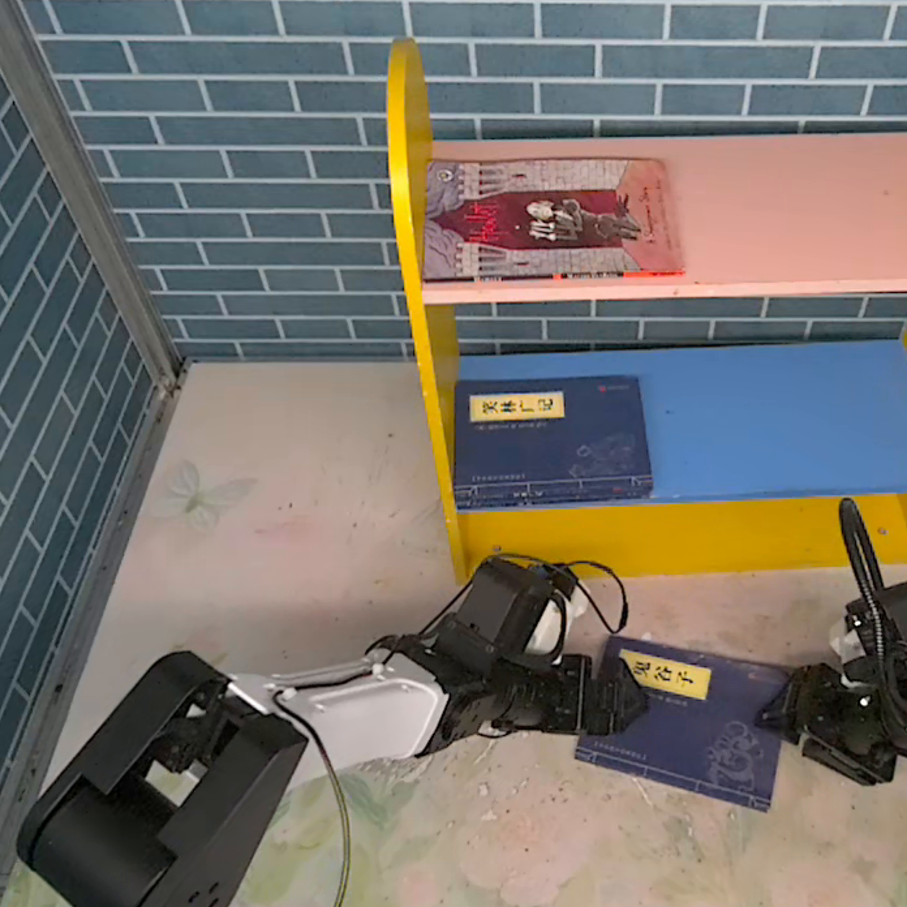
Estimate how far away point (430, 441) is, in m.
0.85
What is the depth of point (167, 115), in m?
1.03
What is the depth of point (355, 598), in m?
1.02
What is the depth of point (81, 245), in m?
1.10
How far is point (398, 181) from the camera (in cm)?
66.6
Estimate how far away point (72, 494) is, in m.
1.07
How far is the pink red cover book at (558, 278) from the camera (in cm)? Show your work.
True size ≈ 19.5 cm
Edge pixels: (429, 282), (686, 275)
Apparent size = √((686 − 429)² + (282 − 275)²) = 257 px
Focal length ≈ 960 px
Depth = focal length × true size ÷ apparent size = 960 × 19.5 ÷ 257 = 72.8 cm
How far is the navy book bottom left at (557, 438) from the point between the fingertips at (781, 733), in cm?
35.3
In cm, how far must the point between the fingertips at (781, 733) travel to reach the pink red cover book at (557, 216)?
51.7
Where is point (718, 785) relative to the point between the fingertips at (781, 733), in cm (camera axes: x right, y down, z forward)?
-6.1, 4.3, -1.8
